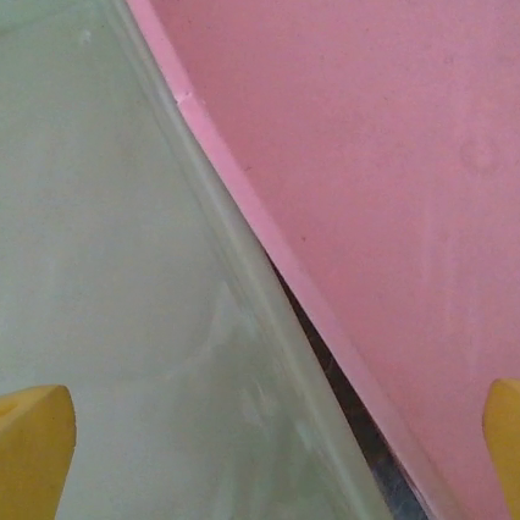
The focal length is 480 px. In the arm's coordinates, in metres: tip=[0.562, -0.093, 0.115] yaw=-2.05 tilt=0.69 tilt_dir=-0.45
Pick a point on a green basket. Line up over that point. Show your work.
Green basket: pixel (26, 239)
Going straight down, the gripper lands at: (281, 373)
Gap right in the picture ≈ -0.101 m
Gap up in the picture ≈ 0.050 m
Picture right, in the arm's axes = (cos(yaw), sin(yaw)) = (cos(-2.05), sin(-2.05)) = (-0.461, -0.887)
Picture up, in the arm's axes = (-sin(yaw), cos(yaw)) = (0.887, -0.461)
Move = gap right · picture right + gap up · picture up = -0.101 · (-0.461, -0.887) + 0.050 · (0.887, -0.461) = (0.091, 0.067) m
New position = tip + move = (0.562, -0.093) + (0.091, 0.067) = (0.653, -0.026) m
Length of the move = √(0.091² + 0.067²) = 0.113 m
Lined up before moving (within 0.02 m)? 0.113 ≥ 0.02, so no
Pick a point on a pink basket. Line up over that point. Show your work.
Pink basket: pixel (430, 154)
Going straight down, the gripper lands at: (281, 373)
Gap right in the picture ≈ 0.063 m
Gap up in the picture ≈ 0.089 m
Picture right, in the arm's axes = (cos(yaw), sin(yaw)) = (cos(-2.05), sin(-2.05)) = (-0.461, -0.887)
Picture up, in the arm's axes = (-sin(yaw), cos(yaw)) = (0.887, -0.461)
Move = gap right · picture right + gap up · picture up = 0.063 · (-0.461, -0.887) + 0.089 · (0.887, -0.461) = (0.050, -0.097) m
New position = tip + move = (0.562, -0.093) + (0.050, -0.097) = (0.612, -0.190) m
Length of the move = √(0.050² + (-0.097)²) = 0.109 m
Lined up before moving (within 0.02 m)? 0.109 ≥ 0.02, so no
